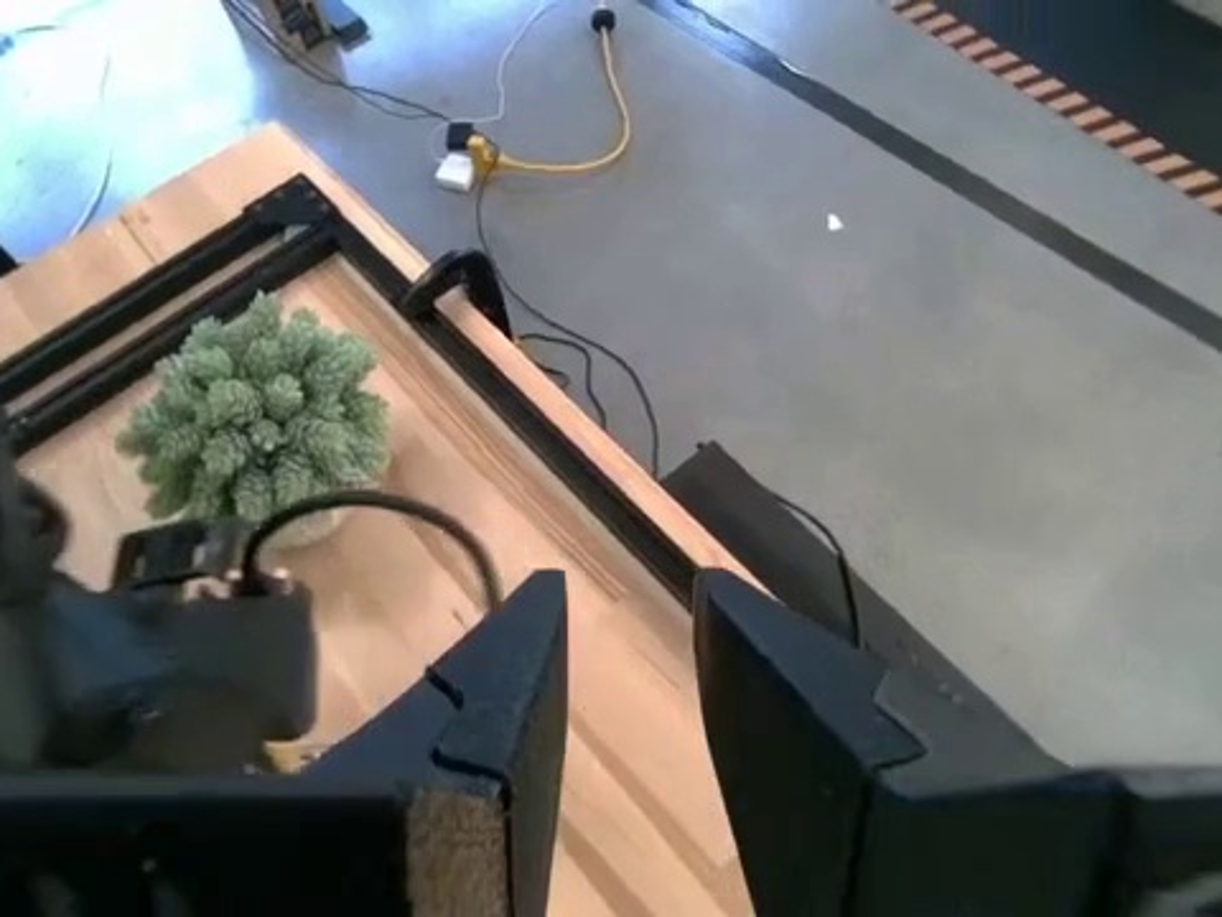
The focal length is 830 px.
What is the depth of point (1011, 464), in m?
1.441
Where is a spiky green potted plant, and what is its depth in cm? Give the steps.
Location: (253, 434)
Edge pixels: (119, 449), (366, 376)
Span in pixels = sqrt((366 - 119)^2 + (449 - 376)^2) = 258 px
Physical span: about 14.2 cm
Distance = focal length * physical span / span in pixels = 830 * 14.2 / 258 = 45.7 cm
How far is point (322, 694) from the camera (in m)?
0.497
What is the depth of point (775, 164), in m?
1.854
